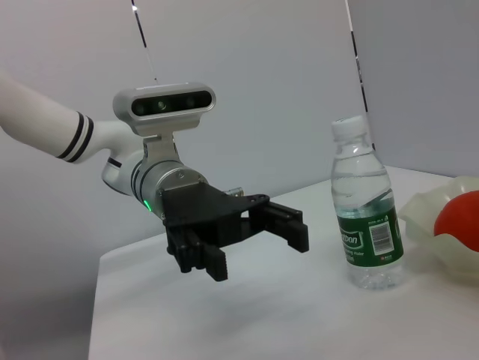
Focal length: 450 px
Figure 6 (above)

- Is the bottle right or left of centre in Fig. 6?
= right
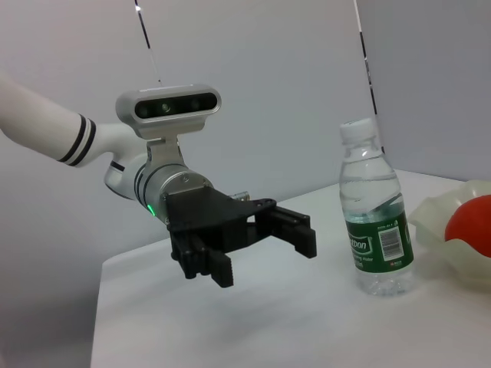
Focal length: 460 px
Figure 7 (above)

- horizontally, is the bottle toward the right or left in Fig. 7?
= right
